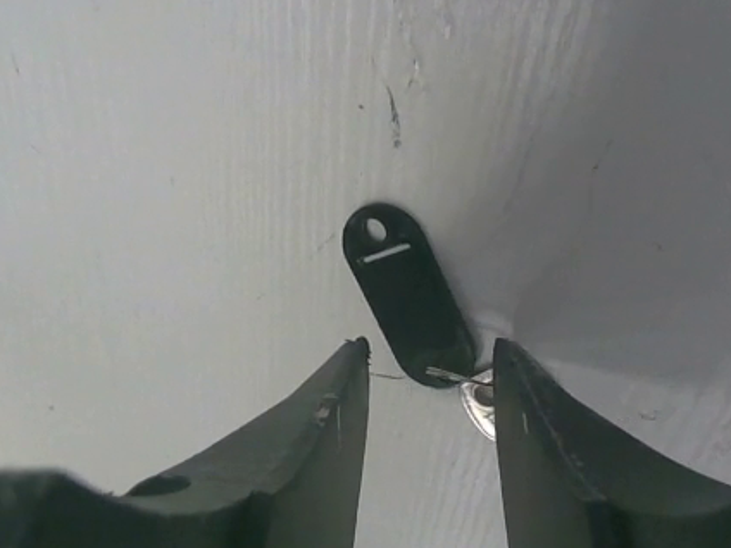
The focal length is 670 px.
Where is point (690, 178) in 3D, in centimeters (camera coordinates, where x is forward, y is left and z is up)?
(12.2, -6.2, 1.8)

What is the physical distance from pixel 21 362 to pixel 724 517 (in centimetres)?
28.5

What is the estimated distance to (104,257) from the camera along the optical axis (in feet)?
0.72

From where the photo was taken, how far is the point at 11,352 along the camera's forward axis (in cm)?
27.7

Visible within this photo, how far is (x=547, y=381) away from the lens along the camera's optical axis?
11.3 cm

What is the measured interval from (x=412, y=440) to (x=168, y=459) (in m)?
0.11

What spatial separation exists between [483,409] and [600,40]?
9.1 centimetres

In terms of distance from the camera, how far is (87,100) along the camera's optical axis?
19.3 centimetres

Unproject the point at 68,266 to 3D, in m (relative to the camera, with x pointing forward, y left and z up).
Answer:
(0.233, 0.098, 0.002)

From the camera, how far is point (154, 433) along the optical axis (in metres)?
0.25

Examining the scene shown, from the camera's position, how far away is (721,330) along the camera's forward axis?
0.13 m

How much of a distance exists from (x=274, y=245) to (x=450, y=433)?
2.69 inches

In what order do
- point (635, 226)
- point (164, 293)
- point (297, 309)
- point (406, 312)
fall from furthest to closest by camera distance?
point (164, 293) → point (297, 309) → point (406, 312) → point (635, 226)

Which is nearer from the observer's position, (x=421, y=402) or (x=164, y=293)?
(x=421, y=402)

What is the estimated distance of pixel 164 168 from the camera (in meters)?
0.19

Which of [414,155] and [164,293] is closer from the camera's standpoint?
[414,155]

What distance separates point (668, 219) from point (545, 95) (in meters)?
0.03

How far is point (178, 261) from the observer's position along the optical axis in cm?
20.3

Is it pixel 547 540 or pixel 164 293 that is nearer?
pixel 547 540

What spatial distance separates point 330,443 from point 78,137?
0.14 metres

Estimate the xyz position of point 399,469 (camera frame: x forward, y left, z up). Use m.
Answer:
(0.195, -0.010, -0.057)

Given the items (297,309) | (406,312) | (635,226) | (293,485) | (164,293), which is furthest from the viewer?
(164,293)

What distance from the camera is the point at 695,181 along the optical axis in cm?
12.1
